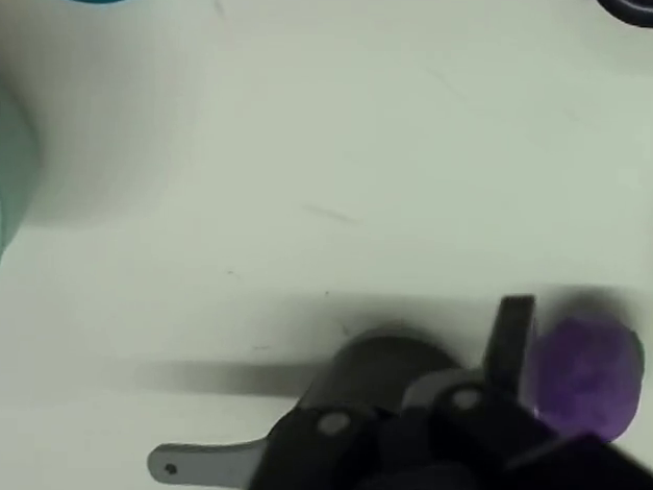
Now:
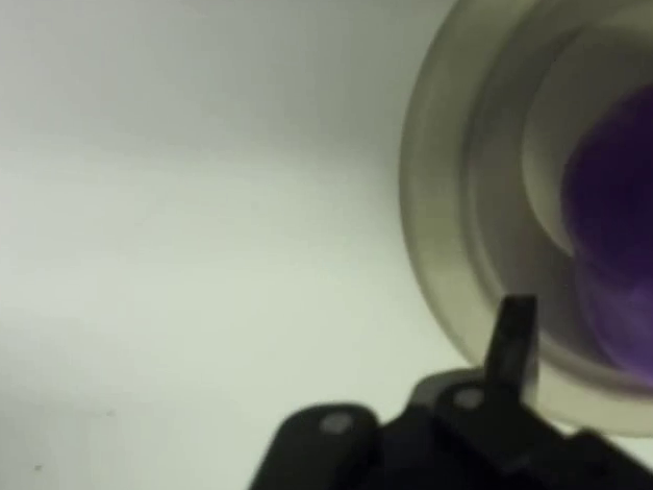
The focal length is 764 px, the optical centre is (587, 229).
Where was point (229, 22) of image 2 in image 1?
[628, 197]
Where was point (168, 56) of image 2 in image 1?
[602, 210]
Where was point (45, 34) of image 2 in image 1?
[558, 201]
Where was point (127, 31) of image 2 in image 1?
[588, 200]
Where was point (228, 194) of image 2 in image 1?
[615, 265]
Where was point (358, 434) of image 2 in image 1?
on the gripper
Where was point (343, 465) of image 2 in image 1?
on the gripper
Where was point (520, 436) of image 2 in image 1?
on the gripper
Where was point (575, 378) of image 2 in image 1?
out of view
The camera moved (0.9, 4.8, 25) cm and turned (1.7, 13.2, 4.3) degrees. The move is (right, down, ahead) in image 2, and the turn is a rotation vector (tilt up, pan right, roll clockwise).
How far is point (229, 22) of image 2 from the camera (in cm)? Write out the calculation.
Same point in image 1: (628, 197)
Lens distortion: small
Corrected for the turn = (628, 197) rotated by (-1.7, -13.2, -4.3) degrees = (449, 223)
Parallax in x = 449 - 229 = 220 px
Pixels from centre = 449 - 587 = -138 px
Depth = (focal length * move right - pixels from centre * move ahead) / parallax = (764 * 0.9 - (-138) * 25) / 220 = (687.6 - (-3450)) / 220 = 4137.6 / 220 = 18.8 cm
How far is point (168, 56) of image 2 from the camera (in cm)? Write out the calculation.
Same point in image 1: (602, 210)
Lens distortion: small
Corrected for the turn = (602, 210) rotated by (-1.7, -13.2, -4.3) degrees = (423, 238)
Parallax in x = 423 - 168 = 255 px
Pixels from centre = 423 - 587 = -164 px
Depth = (focal length * move right - pixels from centre * move ahead) / parallax = (764 * 0.9 - (-164) * 25) / 255 = (687.6 - (-4100)) / 255 = 4787.6 / 255 = 18.8 cm
